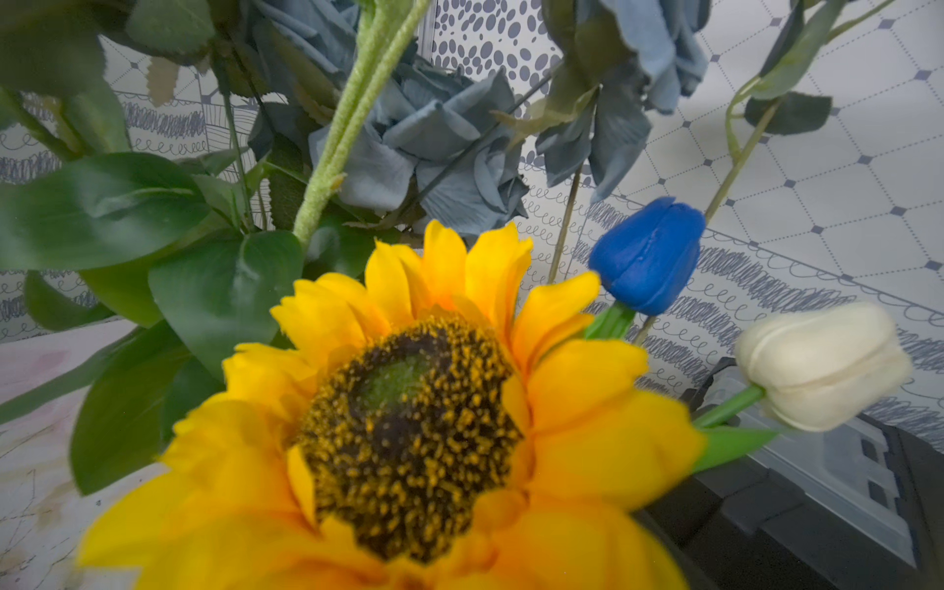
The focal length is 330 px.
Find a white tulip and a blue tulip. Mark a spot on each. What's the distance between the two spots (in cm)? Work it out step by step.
White tulip: pixel (827, 361), depth ≈ 10.1 cm
Blue tulip: pixel (644, 256), depth ≈ 11.9 cm
Gap across the image ≈ 5.7 cm
Depth gap = 11.9 − 10.1 = 1.8 cm
Distance = √(gap across the image² + depth gap²) = √(5.7² + 1.8²) = 6.0 cm
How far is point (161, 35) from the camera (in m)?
0.097
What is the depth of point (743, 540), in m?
0.182
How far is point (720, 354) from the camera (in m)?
0.359
